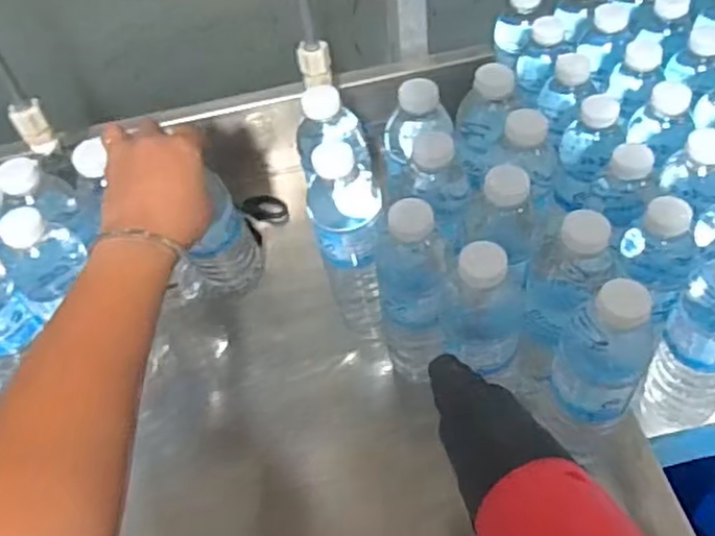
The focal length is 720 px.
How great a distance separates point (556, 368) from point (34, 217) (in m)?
0.388

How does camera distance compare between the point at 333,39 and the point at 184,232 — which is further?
the point at 333,39

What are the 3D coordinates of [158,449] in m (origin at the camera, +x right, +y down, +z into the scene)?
(-0.185, 0.169, 0.673)

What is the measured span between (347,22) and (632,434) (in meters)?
0.512

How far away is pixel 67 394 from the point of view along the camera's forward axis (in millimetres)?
345

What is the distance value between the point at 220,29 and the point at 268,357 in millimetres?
375

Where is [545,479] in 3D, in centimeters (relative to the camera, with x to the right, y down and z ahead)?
(9.3, 10.4, 35.2)

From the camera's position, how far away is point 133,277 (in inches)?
15.94

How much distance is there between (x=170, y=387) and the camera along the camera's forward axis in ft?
2.260

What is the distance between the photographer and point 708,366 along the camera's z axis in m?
0.526

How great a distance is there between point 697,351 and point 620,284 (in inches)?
5.47

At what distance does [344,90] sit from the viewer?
71.8 cm

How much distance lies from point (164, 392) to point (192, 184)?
0.931 feet

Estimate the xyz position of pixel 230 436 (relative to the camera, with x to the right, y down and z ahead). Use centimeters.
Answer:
(-11.5, 15.2, 65.3)

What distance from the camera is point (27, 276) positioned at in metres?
0.558

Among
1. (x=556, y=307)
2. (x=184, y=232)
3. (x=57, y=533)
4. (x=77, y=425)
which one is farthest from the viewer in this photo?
(x=556, y=307)

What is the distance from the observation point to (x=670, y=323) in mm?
540

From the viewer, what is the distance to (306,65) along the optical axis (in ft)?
2.027

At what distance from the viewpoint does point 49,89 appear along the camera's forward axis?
771 mm

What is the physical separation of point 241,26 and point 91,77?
17.1 cm

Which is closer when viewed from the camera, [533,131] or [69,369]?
[69,369]

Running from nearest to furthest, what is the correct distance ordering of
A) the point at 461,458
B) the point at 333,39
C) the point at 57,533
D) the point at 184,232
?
the point at 57,533
the point at 461,458
the point at 184,232
the point at 333,39
